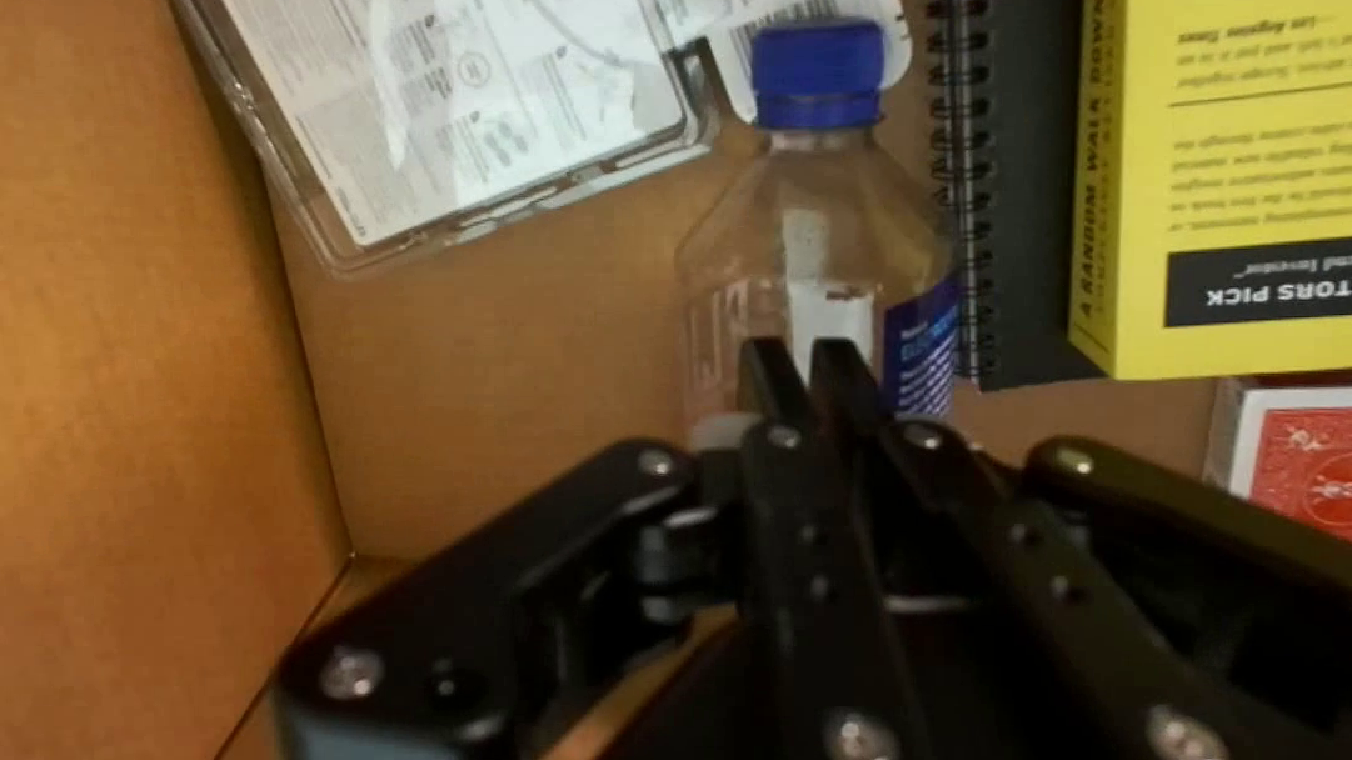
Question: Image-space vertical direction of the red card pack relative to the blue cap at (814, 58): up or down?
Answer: down

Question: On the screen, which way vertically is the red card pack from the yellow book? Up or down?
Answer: down

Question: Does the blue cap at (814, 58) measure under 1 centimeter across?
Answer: Nope.

